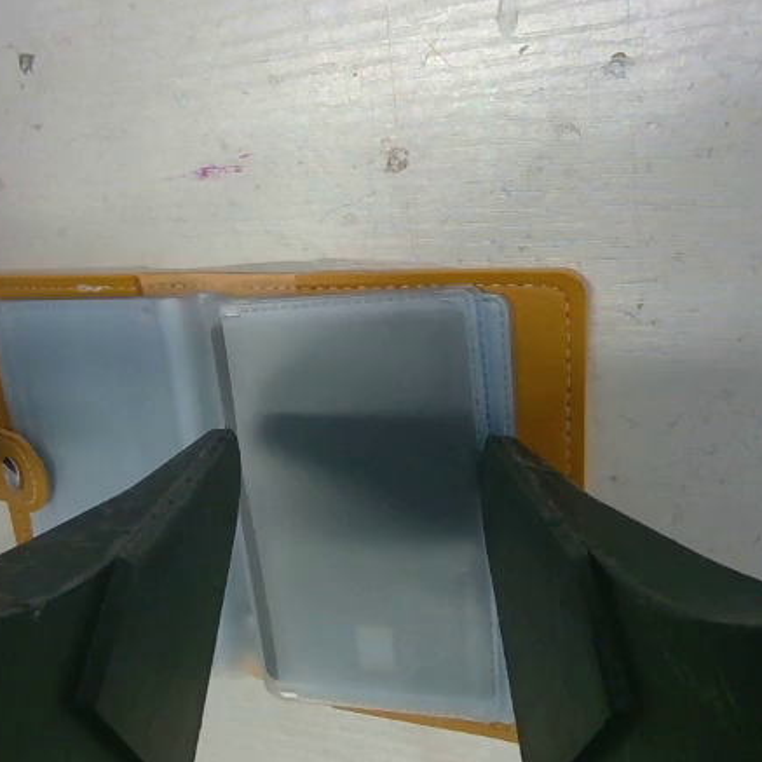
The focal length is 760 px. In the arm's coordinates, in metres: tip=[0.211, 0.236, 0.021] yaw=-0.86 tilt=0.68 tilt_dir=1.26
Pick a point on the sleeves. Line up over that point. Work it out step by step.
Sleeves: at (346, 398)
Where the gripper would land: (377, 431)
Error right in the picture ≈ -0.008 m
Error up in the picture ≈ 0.007 m
Picture right, in the arm's axes = (cos(yaw), sin(yaw)) = (cos(-0.86), sin(-0.86)) = (0.652, -0.758)
Picture up, in the arm's axes = (-sin(yaw), cos(yaw)) = (0.758, 0.652)
Move = error right × picture right + error up × picture up = -0.008 × (0.652, -0.758) + 0.007 × (0.758, 0.652) = (0.000, 0.011) m
Goal = tip + move = (0.211, 0.236) + (0.000, 0.011) = (0.211, 0.247) m
Length of the move = √(0.000² + 0.011²) = 0.011 m
Lined up before the move (within 0.02 m)? 0.011 < 0.02, so yes
